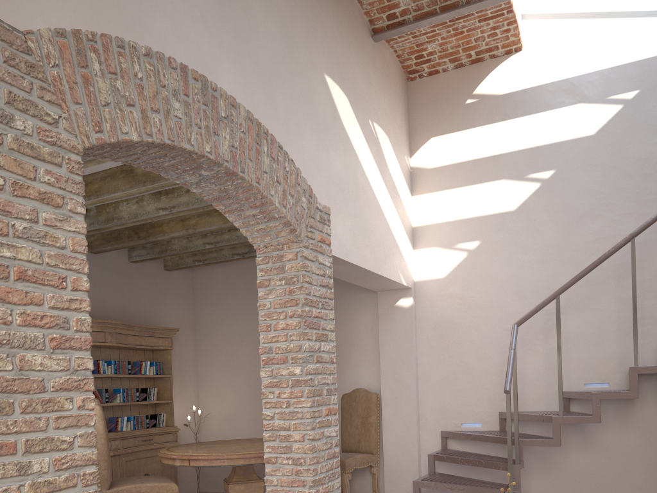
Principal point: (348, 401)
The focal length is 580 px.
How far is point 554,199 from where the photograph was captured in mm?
5430

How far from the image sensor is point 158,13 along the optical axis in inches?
109

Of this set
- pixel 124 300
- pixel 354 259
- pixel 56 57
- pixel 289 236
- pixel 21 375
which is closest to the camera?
pixel 21 375

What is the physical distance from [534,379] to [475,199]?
6.10 feet

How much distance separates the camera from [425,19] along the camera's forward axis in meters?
4.93

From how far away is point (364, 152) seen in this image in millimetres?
4942

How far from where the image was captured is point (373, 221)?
5095 millimetres

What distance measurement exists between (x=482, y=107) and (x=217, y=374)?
13.7 feet

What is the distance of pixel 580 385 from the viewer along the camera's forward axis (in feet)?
17.7

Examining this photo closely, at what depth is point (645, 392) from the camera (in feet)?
16.9

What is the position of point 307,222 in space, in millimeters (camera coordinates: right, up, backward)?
(-283, 1233, -3996)

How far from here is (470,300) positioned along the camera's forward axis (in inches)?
228

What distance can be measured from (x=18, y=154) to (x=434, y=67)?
16.0ft

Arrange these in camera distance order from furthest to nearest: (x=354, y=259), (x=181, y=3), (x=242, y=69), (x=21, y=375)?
(x=354, y=259) → (x=242, y=69) → (x=181, y=3) → (x=21, y=375)

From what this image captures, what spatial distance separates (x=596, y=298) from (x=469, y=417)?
1606mm

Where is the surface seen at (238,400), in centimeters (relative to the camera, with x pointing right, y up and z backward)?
(-134, 1, -707)

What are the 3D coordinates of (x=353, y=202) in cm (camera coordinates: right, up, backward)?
(4, 162, -472)

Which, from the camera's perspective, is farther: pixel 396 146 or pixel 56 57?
pixel 396 146

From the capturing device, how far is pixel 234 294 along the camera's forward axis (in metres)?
7.04

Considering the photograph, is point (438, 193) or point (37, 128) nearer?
point (37, 128)

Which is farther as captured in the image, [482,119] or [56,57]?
[482,119]

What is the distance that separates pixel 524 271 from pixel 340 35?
2.59 m

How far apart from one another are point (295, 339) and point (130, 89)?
71.4 inches
